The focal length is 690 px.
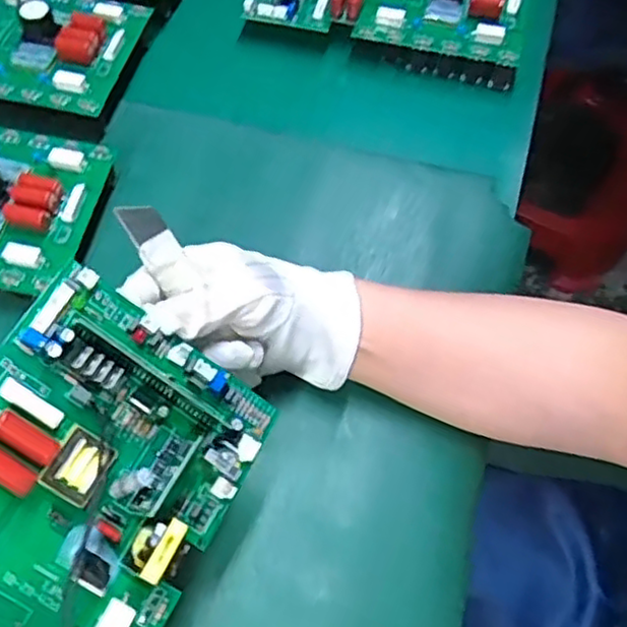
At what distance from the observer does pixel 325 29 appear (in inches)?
22.10

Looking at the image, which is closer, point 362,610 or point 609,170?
point 362,610

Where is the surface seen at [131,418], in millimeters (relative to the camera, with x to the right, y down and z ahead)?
(-82, 47, 307)

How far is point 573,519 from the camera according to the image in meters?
0.494

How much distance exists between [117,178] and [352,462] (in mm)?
267

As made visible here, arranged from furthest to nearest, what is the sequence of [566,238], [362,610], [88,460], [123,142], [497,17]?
[566,238], [497,17], [123,142], [362,610], [88,460]

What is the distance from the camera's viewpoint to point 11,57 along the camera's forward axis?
51.0cm

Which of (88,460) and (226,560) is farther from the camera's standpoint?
(226,560)

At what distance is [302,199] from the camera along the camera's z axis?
20.39 inches

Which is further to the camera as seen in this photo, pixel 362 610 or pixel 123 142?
pixel 123 142

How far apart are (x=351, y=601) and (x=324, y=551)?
2.9 cm

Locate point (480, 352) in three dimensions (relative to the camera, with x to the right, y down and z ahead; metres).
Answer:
(0.095, 0.022, 0.406)

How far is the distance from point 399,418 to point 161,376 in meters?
0.168

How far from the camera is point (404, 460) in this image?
42.1 cm

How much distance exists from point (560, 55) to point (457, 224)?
51.3 cm

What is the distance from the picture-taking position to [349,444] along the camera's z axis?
421 mm

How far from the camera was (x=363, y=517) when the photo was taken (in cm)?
40.5

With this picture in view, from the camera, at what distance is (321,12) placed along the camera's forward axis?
21.86 inches

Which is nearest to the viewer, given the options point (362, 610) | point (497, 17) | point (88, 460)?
point (88, 460)

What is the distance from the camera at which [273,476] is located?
16.06 inches

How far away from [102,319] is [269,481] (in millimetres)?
152

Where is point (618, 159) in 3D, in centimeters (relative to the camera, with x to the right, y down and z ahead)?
(57.6, -29.4, 134.9)

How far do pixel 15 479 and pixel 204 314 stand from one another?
114 mm
